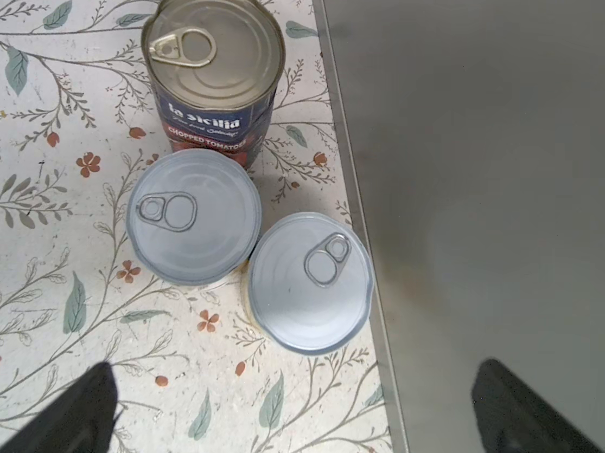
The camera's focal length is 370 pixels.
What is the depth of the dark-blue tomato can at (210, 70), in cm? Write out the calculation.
True size ~ 7.0 cm
Edge pixels: (142, 54), (276, 86)
Apparent size = sqrt((276 - 142)**2 + (86 - 54)**2) = 138 px
Depth = focal length * true size / apparent size = 370 * 7.0 / 138 = 18.8 cm
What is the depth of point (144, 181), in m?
0.210
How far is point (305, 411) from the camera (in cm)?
24.3
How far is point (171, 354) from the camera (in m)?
0.238
